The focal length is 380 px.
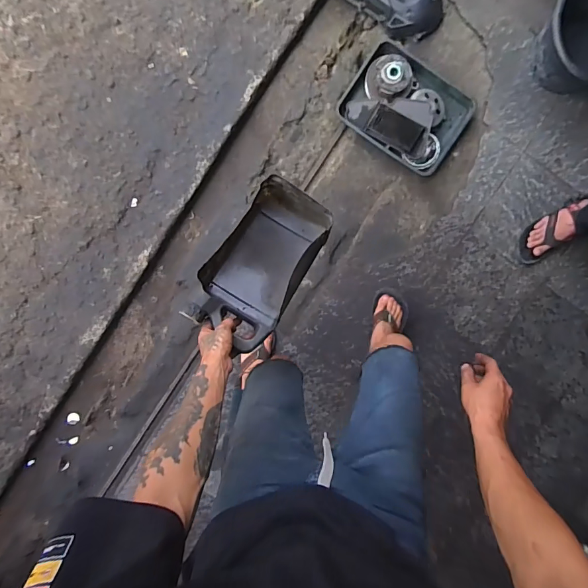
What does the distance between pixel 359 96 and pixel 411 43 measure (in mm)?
209

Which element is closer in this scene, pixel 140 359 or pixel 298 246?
pixel 298 246

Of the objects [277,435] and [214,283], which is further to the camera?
[214,283]

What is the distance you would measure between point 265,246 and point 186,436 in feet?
1.452

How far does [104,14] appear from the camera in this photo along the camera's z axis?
3.782 feet

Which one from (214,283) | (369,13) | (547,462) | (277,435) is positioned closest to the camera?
(277,435)

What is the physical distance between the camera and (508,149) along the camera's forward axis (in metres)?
1.174

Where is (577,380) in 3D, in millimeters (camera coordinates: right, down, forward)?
(913, 279, 1239)

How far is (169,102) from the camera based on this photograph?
117.9 cm

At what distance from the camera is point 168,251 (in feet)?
4.104

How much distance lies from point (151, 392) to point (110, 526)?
972mm

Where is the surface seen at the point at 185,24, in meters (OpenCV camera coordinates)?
(-0.325, -0.809, 1.155)

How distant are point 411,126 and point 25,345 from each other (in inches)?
54.14

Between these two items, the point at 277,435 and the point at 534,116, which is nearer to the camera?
the point at 277,435

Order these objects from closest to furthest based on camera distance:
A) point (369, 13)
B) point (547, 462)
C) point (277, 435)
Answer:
point (277, 435)
point (369, 13)
point (547, 462)

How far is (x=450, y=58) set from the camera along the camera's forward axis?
3.752 ft

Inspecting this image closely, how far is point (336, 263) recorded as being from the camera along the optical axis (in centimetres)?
121.0

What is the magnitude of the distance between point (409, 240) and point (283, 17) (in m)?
0.771

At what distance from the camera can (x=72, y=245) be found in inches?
47.13

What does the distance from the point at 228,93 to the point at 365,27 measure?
1.523 feet

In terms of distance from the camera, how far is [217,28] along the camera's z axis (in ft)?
3.793

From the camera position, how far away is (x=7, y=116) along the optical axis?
3.850 feet

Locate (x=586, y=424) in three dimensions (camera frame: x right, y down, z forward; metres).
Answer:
(0.951, 0.423, 1.249)
